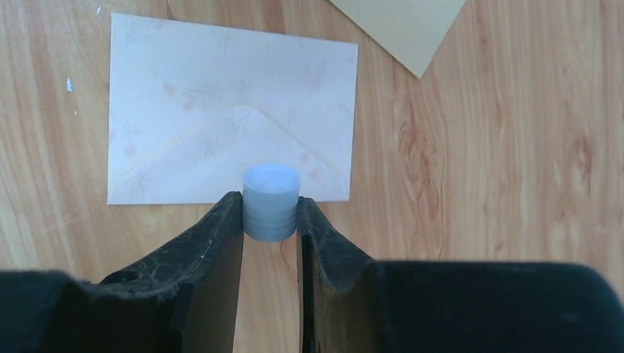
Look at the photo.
proximity winner the spot at x=589, y=86 vs the spot at x=255, y=200 ... spot at x=255, y=200
depth of the small grey ribbed round cap at pixel x=271, y=189 (m) ... 0.129
the spot at x=103, y=176 → the small grey ribbed round cap at pixel x=271, y=189 length (m) ... 0.149
depth at the spot at x=556, y=24 (m) ... 0.354
the spot at x=103, y=176 depth (m) ... 0.228
